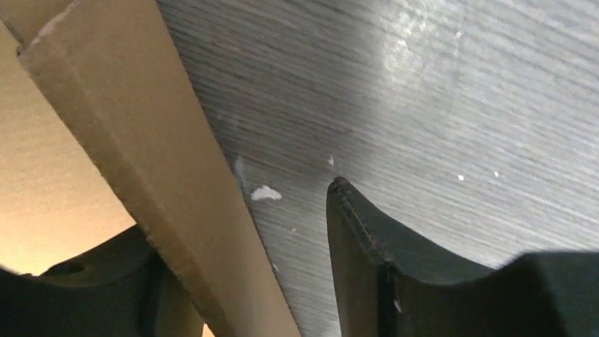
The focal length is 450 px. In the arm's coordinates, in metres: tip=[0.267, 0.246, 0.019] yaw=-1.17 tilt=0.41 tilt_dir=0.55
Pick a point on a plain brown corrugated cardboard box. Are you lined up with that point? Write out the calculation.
Plain brown corrugated cardboard box: at (51, 147)
Going straight down, the gripper lands at: (270, 186)
Gap right in the image ≈ -0.075 m
Gap up in the image ≈ 0.011 m
Image right, in the arm's axes = (cos(yaw), sin(yaw)) = (cos(-1.17), sin(-1.17)) = (0.390, -0.921)
Image up, in the arm's axes = (-sin(yaw), cos(yaw)) = (0.921, 0.390)
Move = gap right × image right + gap up × image up = -0.075 × (0.390, -0.921) + 0.011 × (0.921, 0.390) = (-0.019, 0.073) m
New position = tip + move = (0.267, 0.246) + (-0.019, 0.073) = (0.248, 0.319) m
Length of the move = √((-0.019)² + 0.073²) = 0.075 m
Lined up (within 0.02 m)? 0.075 ≥ 0.02, so no
